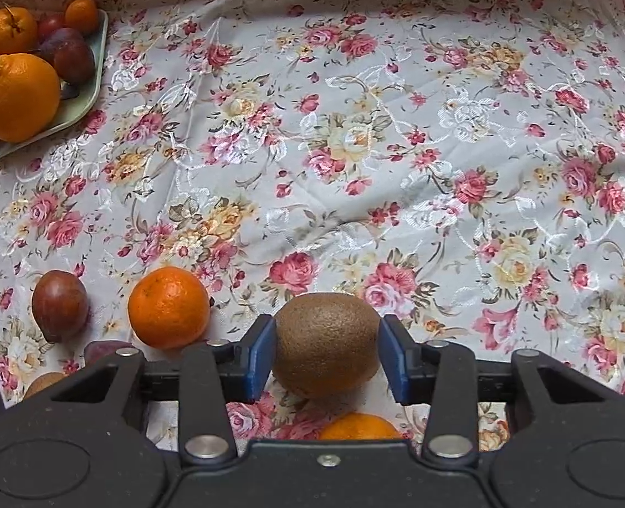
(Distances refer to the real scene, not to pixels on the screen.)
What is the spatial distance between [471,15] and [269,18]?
0.559 feet

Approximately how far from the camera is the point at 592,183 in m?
0.227

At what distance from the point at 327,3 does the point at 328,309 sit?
263 mm

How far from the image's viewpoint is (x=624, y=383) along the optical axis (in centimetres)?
18.4

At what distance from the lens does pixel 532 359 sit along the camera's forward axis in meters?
0.089

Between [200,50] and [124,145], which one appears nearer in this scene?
[124,145]

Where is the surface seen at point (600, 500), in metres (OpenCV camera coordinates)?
(0.041, 0.037, 0.042)

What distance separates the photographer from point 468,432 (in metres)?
0.064

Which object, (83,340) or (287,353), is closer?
(287,353)

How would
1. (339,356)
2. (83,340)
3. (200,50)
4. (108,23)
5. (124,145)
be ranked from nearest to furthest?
(339,356) → (83,340) → (124,145) → (200,50) → (108,23)

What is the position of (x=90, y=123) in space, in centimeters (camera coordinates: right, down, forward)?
(-16.8, -9.5, 26.8)

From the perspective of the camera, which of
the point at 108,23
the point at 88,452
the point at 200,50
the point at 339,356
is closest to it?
the point at 88,452

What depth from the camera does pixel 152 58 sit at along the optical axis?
28.3cm

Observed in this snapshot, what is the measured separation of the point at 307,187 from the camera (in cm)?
23.6

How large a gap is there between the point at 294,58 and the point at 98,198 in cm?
16.7

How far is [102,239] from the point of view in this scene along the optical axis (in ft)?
0.771

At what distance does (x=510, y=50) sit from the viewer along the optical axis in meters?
0.272

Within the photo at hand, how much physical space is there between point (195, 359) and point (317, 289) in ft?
0.416

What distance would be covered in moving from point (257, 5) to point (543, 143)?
0.780ft

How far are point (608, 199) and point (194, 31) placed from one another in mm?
328

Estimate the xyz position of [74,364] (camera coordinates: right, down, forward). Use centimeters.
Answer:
(-14.0, 6.7, 20.9)

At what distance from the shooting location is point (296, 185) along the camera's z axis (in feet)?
0.783

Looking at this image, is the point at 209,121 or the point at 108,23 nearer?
the point at 209,121
